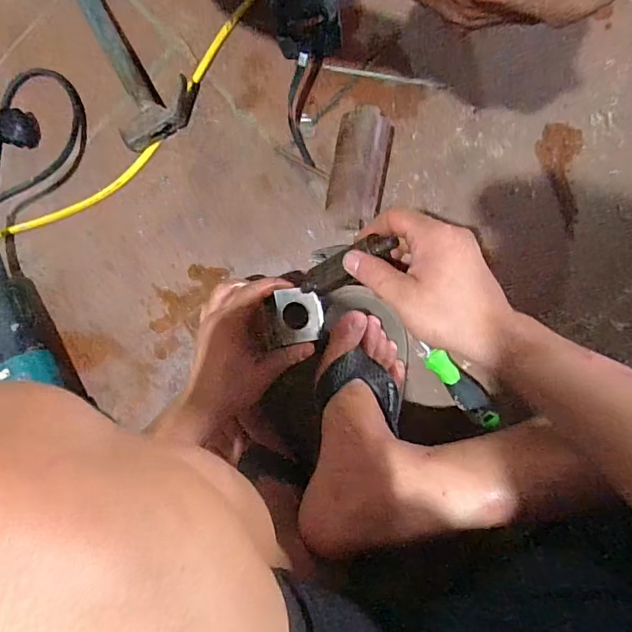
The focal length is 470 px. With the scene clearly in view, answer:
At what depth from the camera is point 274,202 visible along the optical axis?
0.599 metres

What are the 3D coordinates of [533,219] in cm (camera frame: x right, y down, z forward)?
(25.7, -11.4, 55.8)

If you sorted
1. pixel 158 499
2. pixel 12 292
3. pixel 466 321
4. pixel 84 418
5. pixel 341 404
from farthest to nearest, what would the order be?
pixel 12 292
pixel 341 404
pixel 466 321
pixel 84 418
pixel 158 499

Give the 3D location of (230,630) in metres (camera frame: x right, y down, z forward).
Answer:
(-0.032, 0.117, 0.176)

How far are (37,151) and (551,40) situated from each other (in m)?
0.660

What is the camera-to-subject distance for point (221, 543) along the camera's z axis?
0.622ft

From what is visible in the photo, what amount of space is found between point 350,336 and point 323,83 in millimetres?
320

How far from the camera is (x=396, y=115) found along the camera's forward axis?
57.4 centimetres

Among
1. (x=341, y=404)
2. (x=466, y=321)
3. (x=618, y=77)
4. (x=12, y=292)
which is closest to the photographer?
(x=466, y=321)

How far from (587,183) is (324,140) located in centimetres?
31.0

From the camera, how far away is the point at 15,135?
617 mm

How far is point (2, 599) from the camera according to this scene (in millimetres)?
124

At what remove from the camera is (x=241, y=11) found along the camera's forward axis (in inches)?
23.40

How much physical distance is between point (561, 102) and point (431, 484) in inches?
17.99

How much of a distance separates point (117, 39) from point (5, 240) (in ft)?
0.981

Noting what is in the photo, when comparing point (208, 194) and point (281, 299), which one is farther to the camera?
point (208, 194)

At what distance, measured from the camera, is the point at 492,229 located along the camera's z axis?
1.854 feet

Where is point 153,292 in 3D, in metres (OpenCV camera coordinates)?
(-0.210, -0.031, 0.612)

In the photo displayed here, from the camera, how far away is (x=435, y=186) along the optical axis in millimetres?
567

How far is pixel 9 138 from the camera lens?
0.616 meters

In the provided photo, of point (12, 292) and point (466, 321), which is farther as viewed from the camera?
point (12, 292)

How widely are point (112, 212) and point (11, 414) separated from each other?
1.658 ft

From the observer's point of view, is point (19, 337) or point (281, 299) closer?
point (281, 299)
